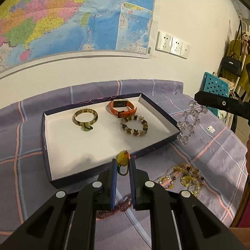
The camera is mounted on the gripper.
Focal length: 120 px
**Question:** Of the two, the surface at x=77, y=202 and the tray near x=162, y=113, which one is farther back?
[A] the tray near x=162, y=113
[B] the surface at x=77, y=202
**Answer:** [A] the tray near x=162, y=113

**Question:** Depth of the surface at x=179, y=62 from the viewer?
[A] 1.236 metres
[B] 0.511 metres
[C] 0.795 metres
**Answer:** [B] 0.511 metres

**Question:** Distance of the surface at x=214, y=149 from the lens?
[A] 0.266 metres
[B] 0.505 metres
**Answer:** [A] 0.266 metres

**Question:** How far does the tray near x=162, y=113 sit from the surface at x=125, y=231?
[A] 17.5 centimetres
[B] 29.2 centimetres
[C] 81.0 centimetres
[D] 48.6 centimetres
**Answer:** [B] 29.2 centimetres

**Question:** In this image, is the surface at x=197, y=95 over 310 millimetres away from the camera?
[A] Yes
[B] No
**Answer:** [B] No

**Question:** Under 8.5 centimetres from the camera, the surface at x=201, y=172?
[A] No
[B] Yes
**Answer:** [A] No

